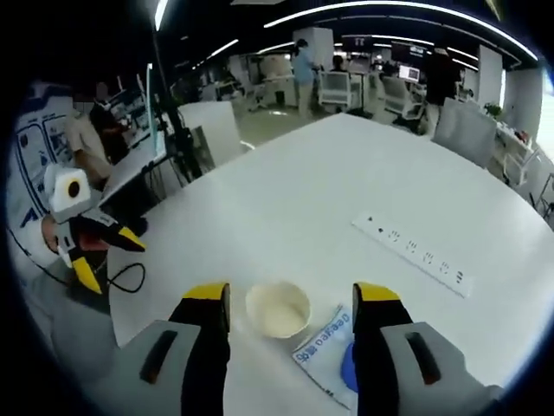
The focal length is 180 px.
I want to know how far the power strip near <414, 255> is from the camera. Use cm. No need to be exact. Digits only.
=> 27
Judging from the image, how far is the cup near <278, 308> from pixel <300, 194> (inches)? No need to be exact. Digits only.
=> 10
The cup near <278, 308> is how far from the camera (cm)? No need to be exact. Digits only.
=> 24
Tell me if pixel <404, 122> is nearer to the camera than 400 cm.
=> Yes
